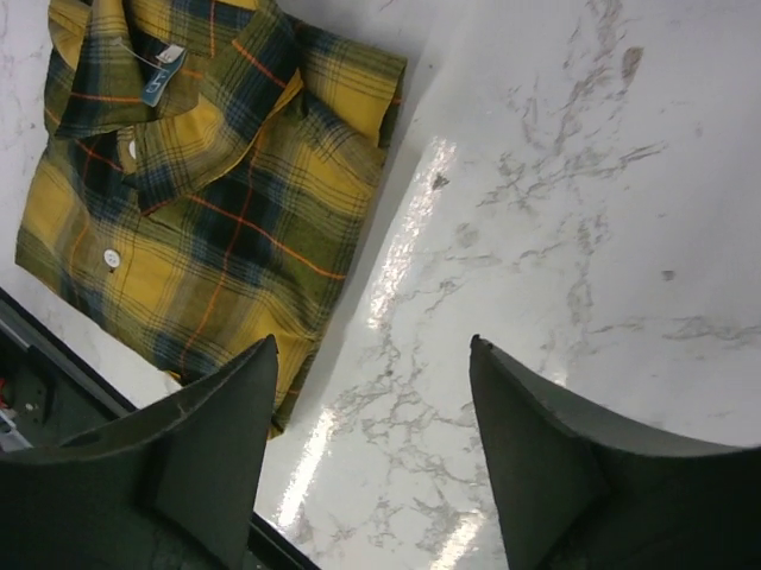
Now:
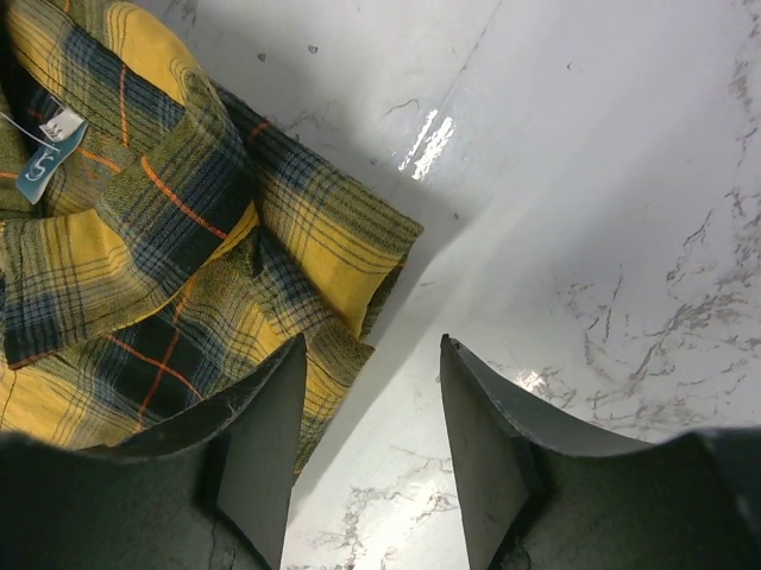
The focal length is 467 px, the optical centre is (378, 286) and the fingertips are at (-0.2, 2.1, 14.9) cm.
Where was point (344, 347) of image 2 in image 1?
[364, 150]
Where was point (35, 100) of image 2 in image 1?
[148, 46]
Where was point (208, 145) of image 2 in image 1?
[273, 22]
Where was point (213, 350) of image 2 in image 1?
[278, 187]
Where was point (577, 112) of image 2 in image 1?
out of view
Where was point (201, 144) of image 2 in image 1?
[269, 22]
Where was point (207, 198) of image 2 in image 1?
[273, 58]
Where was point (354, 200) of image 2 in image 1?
[363, 50]
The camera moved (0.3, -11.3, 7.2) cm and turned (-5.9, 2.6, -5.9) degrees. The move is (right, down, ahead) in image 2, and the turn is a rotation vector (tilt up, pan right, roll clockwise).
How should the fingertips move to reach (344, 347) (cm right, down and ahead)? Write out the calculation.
In image 1: (364, 150)
Lens distortion: small
Corrected for the turn = (364, 150) rotated by (5.9, -2.6, 5.9) degrees = (359, 94)
Parallax in y = 94 - 347 = -253 px
Pixels from centre = 94 - 286 = -192 px
Depth = (focal length * move down - pixels from centre * move ahead) / parallax = (467 * (-11.3) - (-192) * 7.2) / (-253) = (-5277.1 - (-1382.4)) / (-253) = -3894.7 / (-253) = 15.4 cm
Right of the camera = (x - centre x) * depth / focal length = (344 - 378) * 15.4 / 467 = -1.1 cm
Down from the camera = (y - centre y) * depth / focal length = (347 - 286) * 15.4 / 467 = 2.0 cm
From the fingertips = (right, down, depth) - fingertips = (-1.1, 2.0, 15.4) - (-0.2, 2.1, 14.9) = (-0.9, -0.1, 0.5) cm
Would the fingertips close on that exact spot? yes
